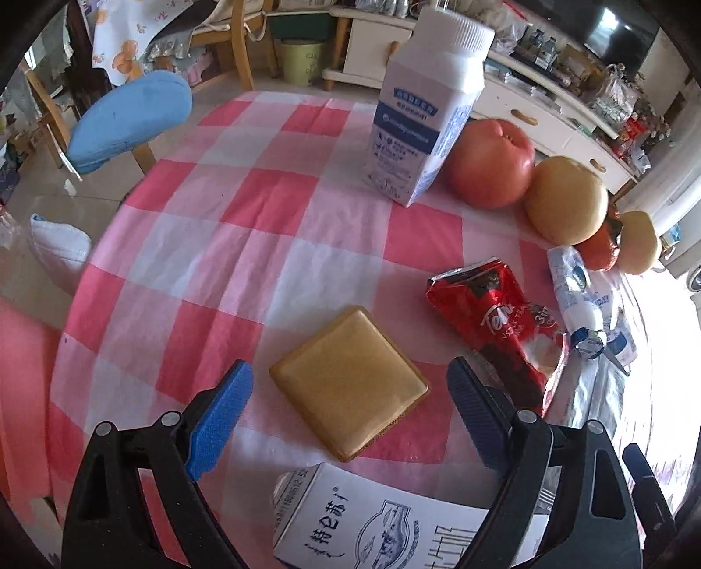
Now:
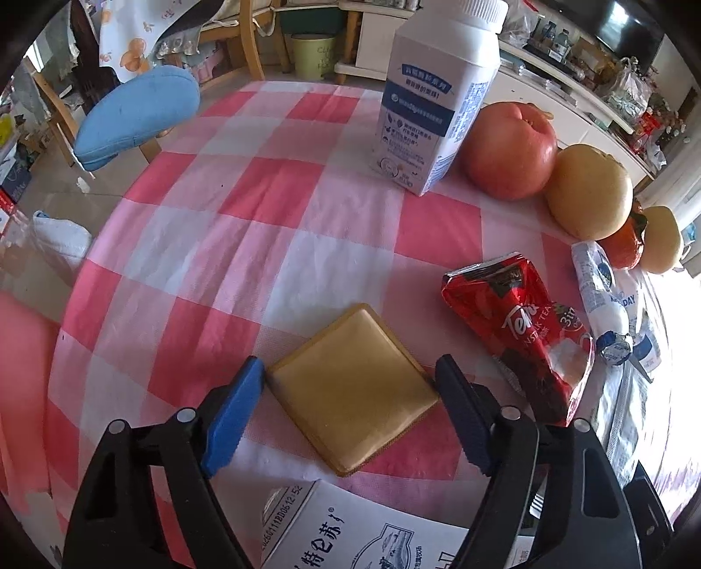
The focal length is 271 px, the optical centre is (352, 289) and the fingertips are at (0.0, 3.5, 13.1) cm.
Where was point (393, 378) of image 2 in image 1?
[387, 372]
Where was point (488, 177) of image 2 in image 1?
[469, 188]
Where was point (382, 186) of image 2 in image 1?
[372, 198]
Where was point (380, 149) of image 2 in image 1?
[370, 163]
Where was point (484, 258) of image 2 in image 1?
[465, 263]
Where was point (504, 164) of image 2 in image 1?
[485, 177]
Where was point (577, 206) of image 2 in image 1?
[554, 214]
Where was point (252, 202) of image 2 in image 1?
[252, 212]
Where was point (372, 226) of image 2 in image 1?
[363, 236]
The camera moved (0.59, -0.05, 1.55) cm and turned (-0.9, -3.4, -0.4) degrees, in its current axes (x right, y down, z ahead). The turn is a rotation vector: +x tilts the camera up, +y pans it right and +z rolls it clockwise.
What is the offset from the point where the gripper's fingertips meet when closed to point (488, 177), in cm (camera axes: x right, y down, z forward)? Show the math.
Match in image 1: (469, 188)
Lens distortion: too large to triangulate
Depth ≈ 15.3 cm
Right of the camera ≈ 9.1 cm
Down from the camera ≈ -7.5 cm
From the fingertips = (right, down, depth) - fingertips = (9.1, -7.5, 15.3) - (0.0, 3.5, 13.1) = (9.1, -11.0, 2.2) cm
If I closed now, would that point be between the fingertips? no
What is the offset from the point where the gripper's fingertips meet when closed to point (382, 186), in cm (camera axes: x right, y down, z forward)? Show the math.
Match in image 1: (372, 198)
Lens distortion: small
With the camera's turn undone = (372, 198) rotated by (0.9, 3.4, 0.4) degrees = (389, 193)
Shift in x = 389 - 382 = 7 px, too small to triangulate
Depth ≈ 16.5 cm
Right of the camera ≈ 2.0 cm
Down from the camera ≈ -6.7 cm
From the fingertips = (right, down, depth) - fingertips = (2.0, -6.7, 16.5) - (0.0, 3.5, 13.1) = (2.0, -10.2, 3.4) cm
If I closed now, would that point be between the fingertips? no
